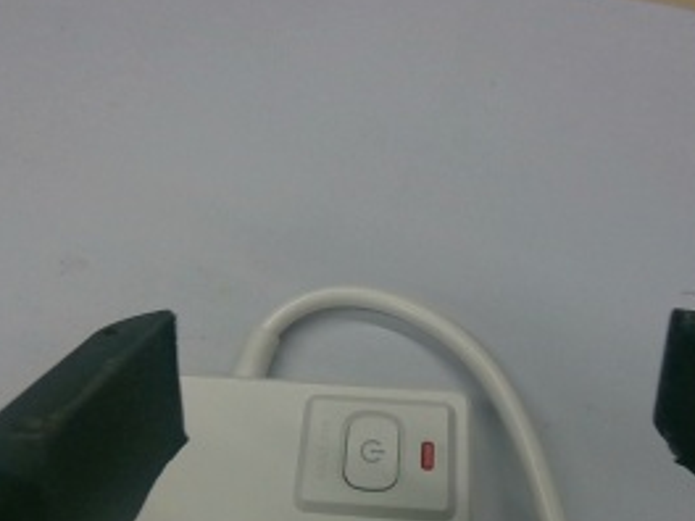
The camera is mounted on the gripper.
Prompt: Which of the power strip located at (306, 519) or the small red light located at (425, 446) does not have the other one to its left, from the camera's view?
Response: the power strip

Prompt: If the power strip located at (306, 519) is pushed straight away from the small red light located at (425, 446), which way does the power strip located at (306, 519) slide in the image, left or right?
Response: left

